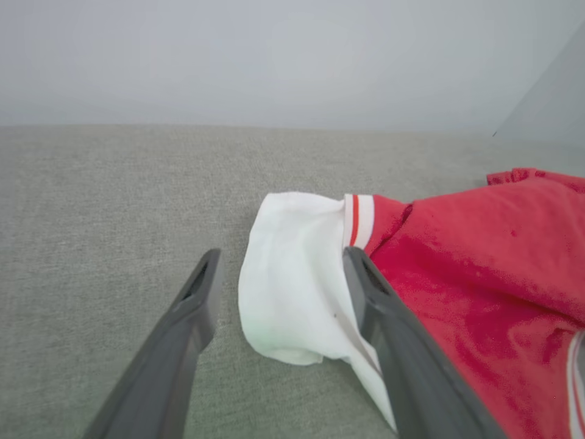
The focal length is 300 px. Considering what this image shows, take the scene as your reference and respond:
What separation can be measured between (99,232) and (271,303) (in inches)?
4.77

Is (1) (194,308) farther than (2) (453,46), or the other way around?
(2) (453,46)

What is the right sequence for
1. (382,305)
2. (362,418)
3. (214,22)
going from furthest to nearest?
(214,22), (362,418), (382,305)

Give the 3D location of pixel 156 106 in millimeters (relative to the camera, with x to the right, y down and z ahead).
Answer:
(-186, -155, 403)

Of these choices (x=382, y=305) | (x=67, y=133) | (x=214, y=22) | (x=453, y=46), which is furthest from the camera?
(x=453, y=46)

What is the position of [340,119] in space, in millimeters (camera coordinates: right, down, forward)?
(82, -173, 519)

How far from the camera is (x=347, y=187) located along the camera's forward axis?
0.274 m

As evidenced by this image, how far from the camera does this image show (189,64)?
0.375m

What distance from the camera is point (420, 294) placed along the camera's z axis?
7.66 inches

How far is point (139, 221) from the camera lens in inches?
7.92

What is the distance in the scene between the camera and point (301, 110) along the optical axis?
1.576ft

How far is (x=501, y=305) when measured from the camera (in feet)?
0.627

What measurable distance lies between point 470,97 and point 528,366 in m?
0.559

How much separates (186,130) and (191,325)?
24.9cm

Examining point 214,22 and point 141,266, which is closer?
point 141,266

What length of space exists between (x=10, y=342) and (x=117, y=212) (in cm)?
9.2

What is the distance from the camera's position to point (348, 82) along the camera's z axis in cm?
46.9

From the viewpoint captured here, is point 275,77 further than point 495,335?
Yes

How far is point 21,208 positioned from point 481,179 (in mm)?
425

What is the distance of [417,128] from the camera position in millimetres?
599

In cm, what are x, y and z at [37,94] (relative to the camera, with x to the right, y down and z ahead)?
(-31.1, -15.3, 34.7)

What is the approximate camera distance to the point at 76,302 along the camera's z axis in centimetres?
15.8
